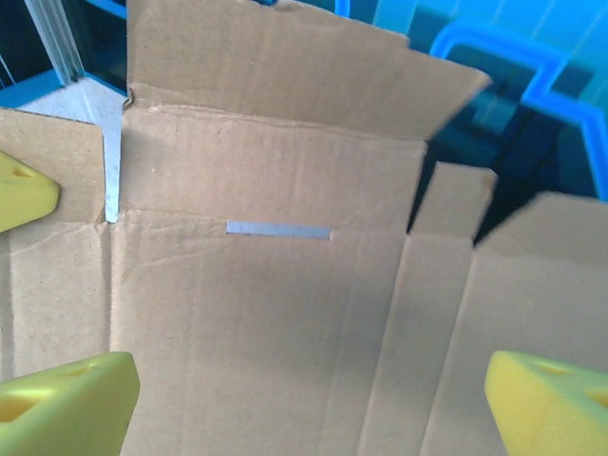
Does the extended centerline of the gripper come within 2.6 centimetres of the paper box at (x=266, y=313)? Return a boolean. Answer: false
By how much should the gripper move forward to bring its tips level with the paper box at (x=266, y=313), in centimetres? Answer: 9.5
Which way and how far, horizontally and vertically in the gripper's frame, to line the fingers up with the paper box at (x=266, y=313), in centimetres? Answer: 2.3 to the left; 5.8 down
